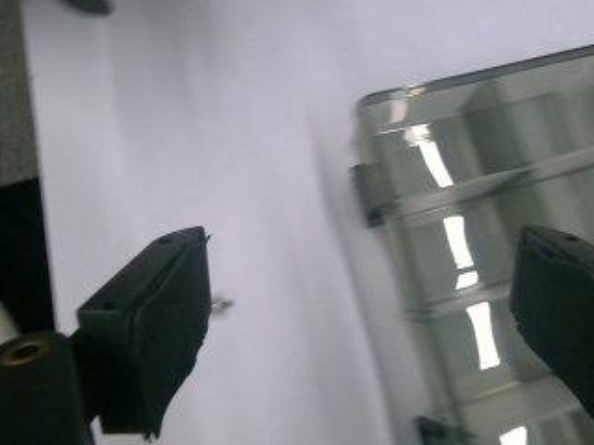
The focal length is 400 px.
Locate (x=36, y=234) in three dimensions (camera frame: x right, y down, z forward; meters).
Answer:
(-0.190, 0.009, 0.308)

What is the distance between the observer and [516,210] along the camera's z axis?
8.15 inches

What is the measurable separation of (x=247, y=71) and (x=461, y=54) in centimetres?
12.3

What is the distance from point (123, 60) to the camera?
228 millimetres

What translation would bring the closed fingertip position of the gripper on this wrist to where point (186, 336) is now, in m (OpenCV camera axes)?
(-0.039, 0.017, -0.028)

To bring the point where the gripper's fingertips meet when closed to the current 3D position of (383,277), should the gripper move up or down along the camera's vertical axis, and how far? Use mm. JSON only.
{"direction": "down", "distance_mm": 21}

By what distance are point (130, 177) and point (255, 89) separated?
0.264 ft

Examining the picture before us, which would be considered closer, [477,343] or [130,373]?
[130,373]

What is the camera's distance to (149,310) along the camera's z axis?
6.8 cm

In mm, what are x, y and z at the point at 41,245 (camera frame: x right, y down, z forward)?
(-184, 17, 303)

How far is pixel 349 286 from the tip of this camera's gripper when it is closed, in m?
0.095

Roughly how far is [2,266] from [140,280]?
0.275m

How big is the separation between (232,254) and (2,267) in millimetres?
185

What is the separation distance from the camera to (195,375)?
0.195m

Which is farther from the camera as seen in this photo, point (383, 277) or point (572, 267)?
point (383, 277)

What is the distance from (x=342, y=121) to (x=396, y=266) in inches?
3.28

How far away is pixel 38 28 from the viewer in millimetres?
232

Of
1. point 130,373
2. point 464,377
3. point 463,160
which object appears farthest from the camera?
point 463,160

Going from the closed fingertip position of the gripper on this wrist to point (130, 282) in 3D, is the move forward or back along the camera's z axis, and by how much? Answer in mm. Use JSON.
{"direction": "back", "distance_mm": 40}

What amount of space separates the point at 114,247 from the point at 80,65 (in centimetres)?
10.4

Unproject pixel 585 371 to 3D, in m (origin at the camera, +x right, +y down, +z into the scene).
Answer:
(0.053, 0.027, 0.070)

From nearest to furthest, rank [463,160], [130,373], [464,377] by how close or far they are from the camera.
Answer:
[130,373] < [464,377] < [463,160]

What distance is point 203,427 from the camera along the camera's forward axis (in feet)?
0.624

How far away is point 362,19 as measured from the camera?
232mm

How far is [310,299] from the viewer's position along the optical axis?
0.201 m

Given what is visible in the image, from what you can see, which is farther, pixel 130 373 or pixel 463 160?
pixel 463 160

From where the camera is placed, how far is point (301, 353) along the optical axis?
196mm
